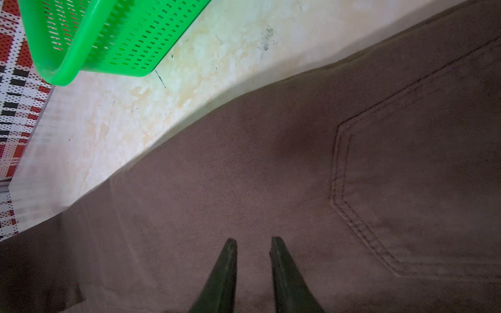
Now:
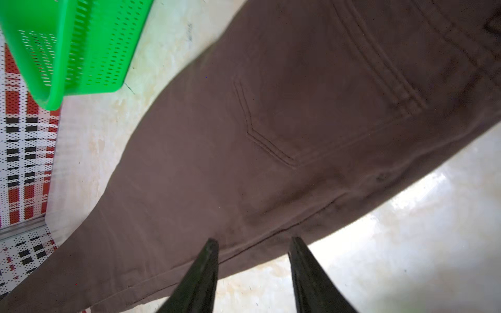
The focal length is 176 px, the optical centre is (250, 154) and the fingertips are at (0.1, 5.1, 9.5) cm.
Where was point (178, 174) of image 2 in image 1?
[204, 209]
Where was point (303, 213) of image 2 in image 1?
out of view
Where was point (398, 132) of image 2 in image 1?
out of view
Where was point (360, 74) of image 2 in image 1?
out of view
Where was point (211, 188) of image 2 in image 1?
[250, 244]
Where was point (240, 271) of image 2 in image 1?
out of view
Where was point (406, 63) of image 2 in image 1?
out of view
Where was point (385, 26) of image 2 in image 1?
out of view
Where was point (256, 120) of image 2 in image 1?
[352, 190]
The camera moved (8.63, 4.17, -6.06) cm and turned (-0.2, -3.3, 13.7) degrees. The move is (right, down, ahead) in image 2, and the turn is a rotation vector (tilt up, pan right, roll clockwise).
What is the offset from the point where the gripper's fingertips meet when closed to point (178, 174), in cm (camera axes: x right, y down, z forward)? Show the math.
In image 1: (204, 209)
Lens distortion: small
Without the rotation = (204, 209) rotated by (0.2, 3.3, -13.7) degrees = (229, 216)
Parallax in x = 229 − 178 = 51 px
Pixels from centre = 229 − 250 = -21 px
Depth = (focal length × move right − pixels from centre × move ahead) / parallax = (176 × 8.63 − (-21) × (-6.06)) / 51 = (1518.88 − 127.26) / 51 = 1391.62 / 51 = 27.3 cm
Right of the camera ≈ -11.2 cm
Down from the camera ≈ 2.9 cm
From the fingertips = (right, down, depth) − fingertips = (-11.2, 2.9, 27.3) − (0.1, 5.1, 9.5) = (-11.3, -2.2, 17.8) cm
Would the fingertips close on that exact spot? no
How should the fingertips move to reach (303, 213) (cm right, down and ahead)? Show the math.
In image 1: out of view, so can't triangulate
Depth by eye ≈ 19.2 cm
Right of the camera ≈ 5.8 cm
Down from the camera ≈ 6.1 cm
From the fingertips = (right, down, depth) − fingertips = (5.8, 6.1, 19.2) − (0.1, 5.1, 9.5) = (5.7, 1.0, 9.7) cm
Would the fingertips close on that exact spot? no
